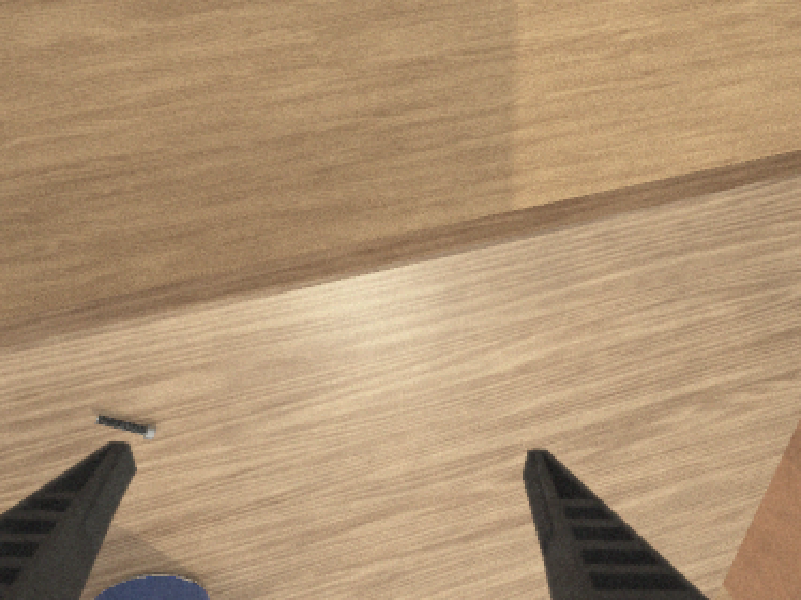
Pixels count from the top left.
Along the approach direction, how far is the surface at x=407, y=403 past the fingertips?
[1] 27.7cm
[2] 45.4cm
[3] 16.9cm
3
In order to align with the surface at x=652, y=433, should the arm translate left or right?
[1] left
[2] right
2
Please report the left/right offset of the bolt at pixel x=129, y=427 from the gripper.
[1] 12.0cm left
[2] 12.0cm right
1
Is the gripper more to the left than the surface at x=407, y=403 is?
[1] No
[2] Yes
2
